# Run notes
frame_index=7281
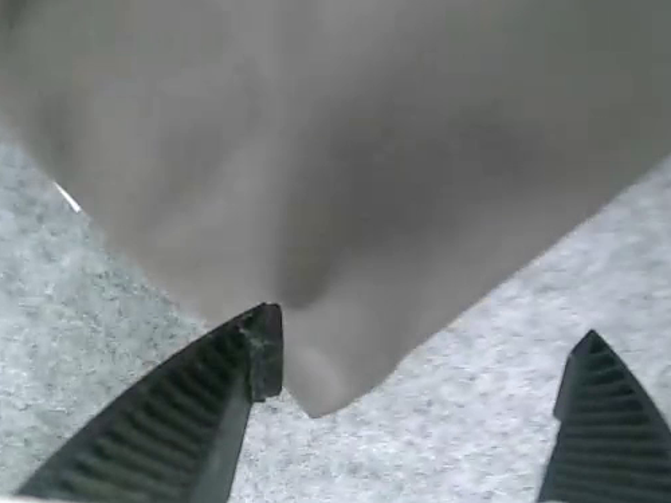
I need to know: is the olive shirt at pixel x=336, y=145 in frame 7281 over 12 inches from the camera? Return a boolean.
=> false
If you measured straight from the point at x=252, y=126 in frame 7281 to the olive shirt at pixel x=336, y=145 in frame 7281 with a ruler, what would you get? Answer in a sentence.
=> The real-world distance between the point at x=252, y=126 in frame 7281 and the olive shirt at pixel x=336, y=145 in frame 7281 is approximately 0.8 inches.
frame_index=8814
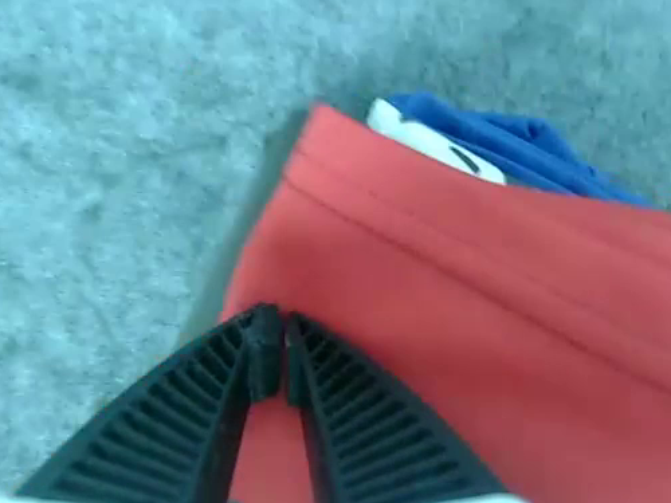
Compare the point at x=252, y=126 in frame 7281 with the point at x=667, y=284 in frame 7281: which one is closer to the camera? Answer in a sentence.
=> Between the point at x=252, y=126 in frame 7281 and the point at x=667, y=284 in frame 7281, the lens is nearest to the point at x=252, y=126 in frame 7281.
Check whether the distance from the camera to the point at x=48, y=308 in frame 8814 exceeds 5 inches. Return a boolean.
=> true
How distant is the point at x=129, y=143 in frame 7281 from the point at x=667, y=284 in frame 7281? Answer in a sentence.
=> The point at x=667, y=284 in frame 7281 and the point at x=129, y=143 in frame 7281 are 5.8 inches apart.
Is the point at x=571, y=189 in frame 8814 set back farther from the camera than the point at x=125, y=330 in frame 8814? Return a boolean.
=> false
